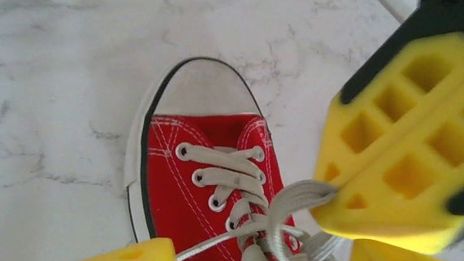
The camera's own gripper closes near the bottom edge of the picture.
Projected onto the approach axis, the distance from the fingertips to the sneaker comes to 0.067 m.
Measured against the claw, the sneaker lies left.
